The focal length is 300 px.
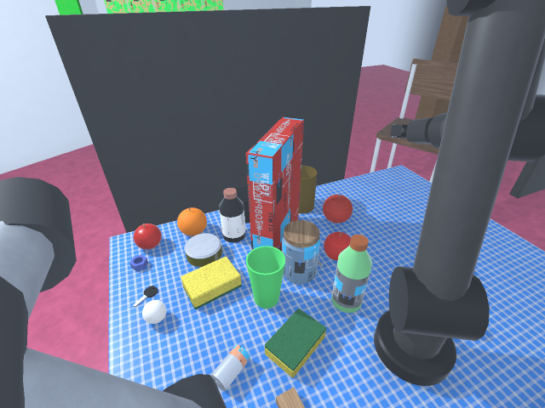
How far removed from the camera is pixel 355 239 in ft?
1.725

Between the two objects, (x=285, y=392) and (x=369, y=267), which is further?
(x=369, y=267)

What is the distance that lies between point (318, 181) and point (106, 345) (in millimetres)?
1165

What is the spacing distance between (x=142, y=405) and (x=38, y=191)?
0.783 ft

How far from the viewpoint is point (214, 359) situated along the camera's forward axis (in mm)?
521

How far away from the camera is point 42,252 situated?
266mm

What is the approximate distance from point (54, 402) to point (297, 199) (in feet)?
2.090

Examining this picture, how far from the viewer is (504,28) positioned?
12.07 inches

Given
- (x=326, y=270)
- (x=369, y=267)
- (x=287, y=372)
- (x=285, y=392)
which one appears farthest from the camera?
(x=326, y=270)

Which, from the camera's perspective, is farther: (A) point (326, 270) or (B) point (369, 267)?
(A) point (326, 270)

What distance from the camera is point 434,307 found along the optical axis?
16.29 inches

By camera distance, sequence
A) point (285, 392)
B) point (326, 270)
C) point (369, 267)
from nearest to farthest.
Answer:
point (285, 392), point (369, 267), point (326, 270)

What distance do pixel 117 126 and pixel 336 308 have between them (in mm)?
833

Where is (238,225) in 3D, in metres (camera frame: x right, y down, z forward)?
(-0.083, 0.053, 0.734)

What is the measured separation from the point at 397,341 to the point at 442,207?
254 mm

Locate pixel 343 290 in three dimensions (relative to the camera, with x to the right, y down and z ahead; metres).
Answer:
(0.132, 0.161, 0.565)

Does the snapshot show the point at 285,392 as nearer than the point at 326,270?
Yes

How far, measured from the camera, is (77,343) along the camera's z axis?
129.0 cm

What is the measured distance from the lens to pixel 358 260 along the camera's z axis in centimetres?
52.5

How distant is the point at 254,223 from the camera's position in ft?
2.046

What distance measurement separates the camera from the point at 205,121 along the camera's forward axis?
105.0 centimetres

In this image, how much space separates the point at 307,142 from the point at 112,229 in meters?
1.379

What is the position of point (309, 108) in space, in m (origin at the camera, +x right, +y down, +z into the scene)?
(0.145, -0.375, 1.186)
